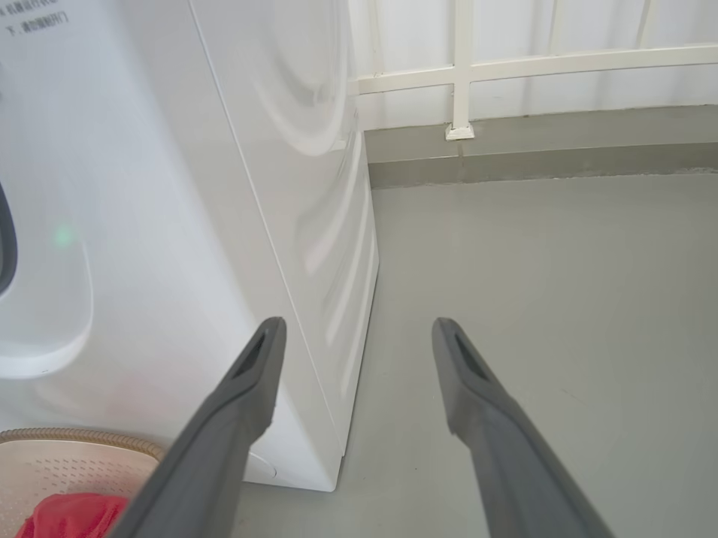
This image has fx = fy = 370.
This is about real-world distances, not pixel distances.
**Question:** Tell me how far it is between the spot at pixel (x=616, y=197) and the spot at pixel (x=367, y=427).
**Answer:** 30 inches

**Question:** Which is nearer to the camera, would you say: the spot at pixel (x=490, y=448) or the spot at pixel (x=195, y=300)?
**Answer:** the spot at pixel (x=490, y=448)

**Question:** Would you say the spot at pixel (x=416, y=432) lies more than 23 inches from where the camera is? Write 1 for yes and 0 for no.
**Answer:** 0

